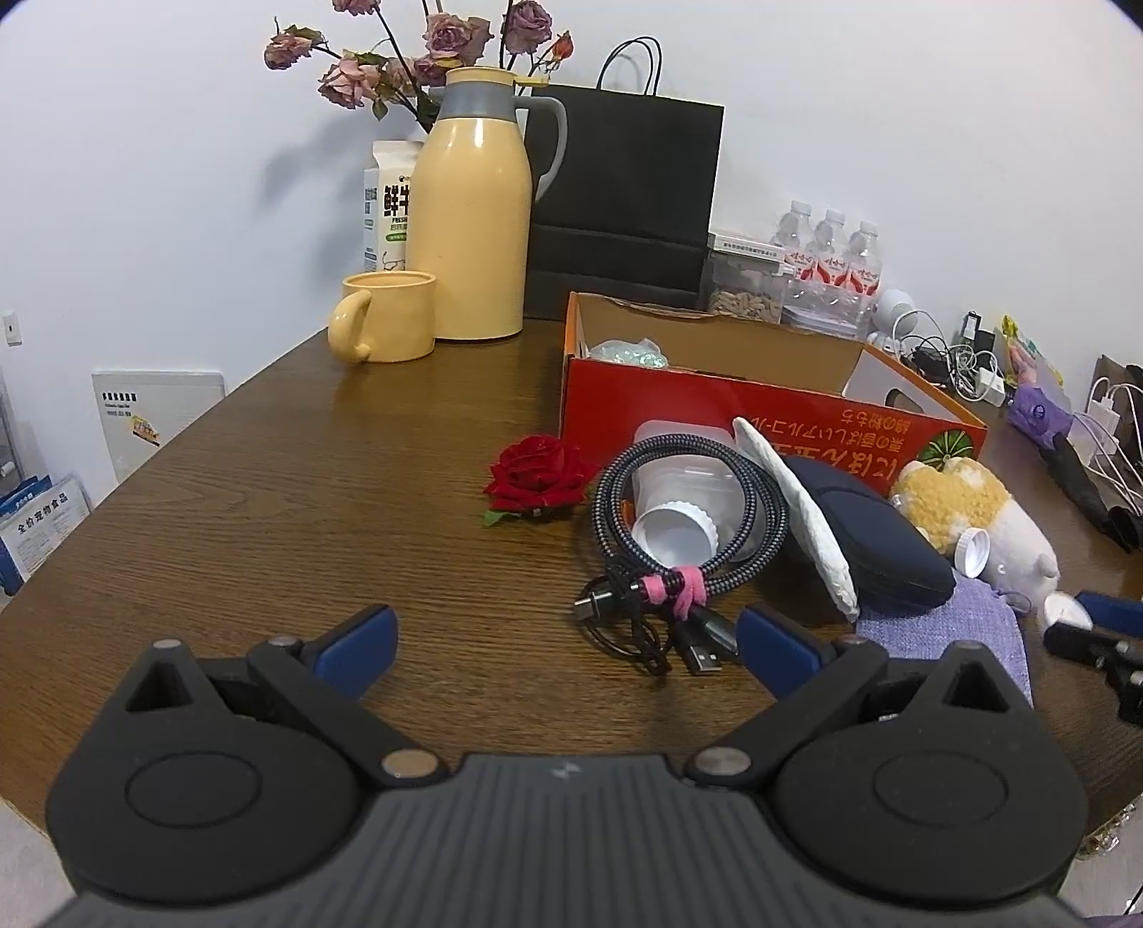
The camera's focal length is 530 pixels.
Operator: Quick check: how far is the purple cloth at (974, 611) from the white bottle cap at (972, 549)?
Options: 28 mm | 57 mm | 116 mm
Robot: 57 mm
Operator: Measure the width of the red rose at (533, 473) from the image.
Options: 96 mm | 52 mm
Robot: 52 mm
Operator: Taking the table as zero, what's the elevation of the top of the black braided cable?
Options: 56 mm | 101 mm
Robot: 56 mm
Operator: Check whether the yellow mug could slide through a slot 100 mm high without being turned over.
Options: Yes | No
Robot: Yes
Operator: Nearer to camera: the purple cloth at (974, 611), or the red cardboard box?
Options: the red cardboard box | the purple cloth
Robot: the purple cloth
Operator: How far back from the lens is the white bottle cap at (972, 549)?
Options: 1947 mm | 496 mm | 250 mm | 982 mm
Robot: 250 mm
